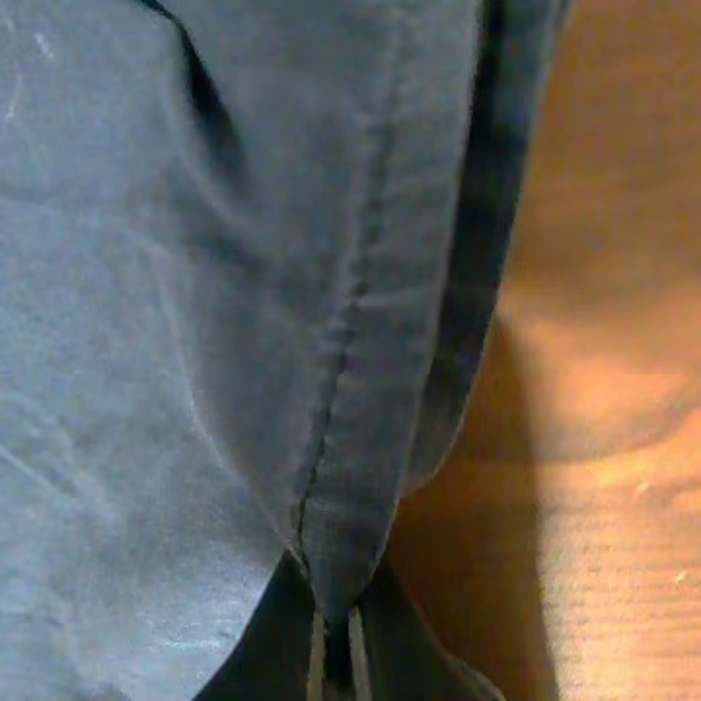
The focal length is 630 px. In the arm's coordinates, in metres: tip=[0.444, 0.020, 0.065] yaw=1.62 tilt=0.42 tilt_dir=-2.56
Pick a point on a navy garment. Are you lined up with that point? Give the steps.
Navy garment: pixel (113, 222)
Where the gripper would land: (392, 463)
Offset right in the picture: about -0.078 m
Offset up in the picture: about 0.063 m
Picture right, in the arm's axes = (cos(yaw), sin(yaw)) = (cos(1.62), sin(1.62)) = (-0.049, 0.999)
Picture up, in the arm's axes = (-sin(yaw), cos(yaw)) = (-0.999, -0.049)
Move = offset right * picture right + offset up * picture up = -0.078 * (-0.049, 0.999) + 0.063 * (-0.999, -0.049) = (-0.059, -0.081) m
New position = tip + move = (0.444, 0.020) + (-0.059, -0.081) = (0.385, -0.061) m
Length of the move = sqrt((-0.059)^2 + (-0.081)^2) = 0.100 m
Lined up (within 0.02 m)? 0.100 >= 0.02, so no
